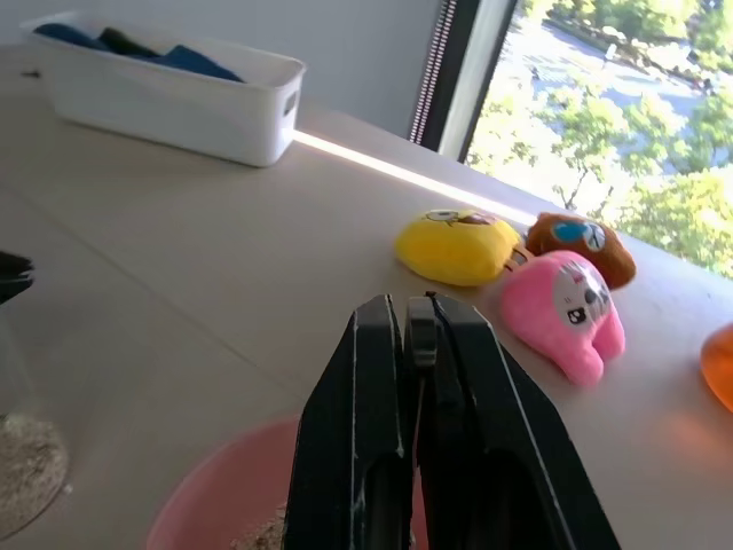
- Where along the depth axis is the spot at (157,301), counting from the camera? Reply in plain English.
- The camera is separated from the spot at (157,301) by 31.5cm.
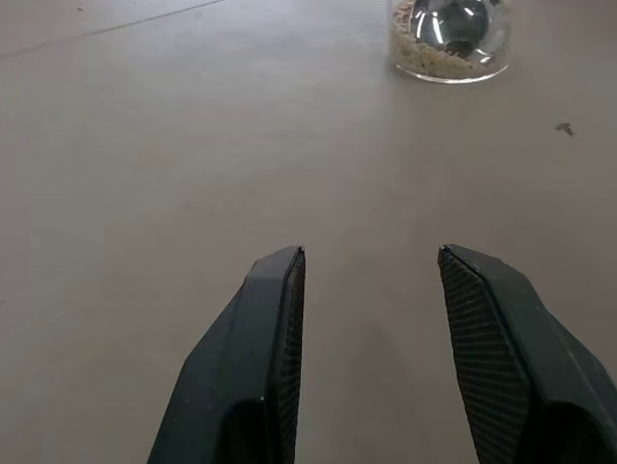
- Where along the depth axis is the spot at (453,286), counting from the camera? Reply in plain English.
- The camera is separated from the spot at (453,286) by 8.9cm.
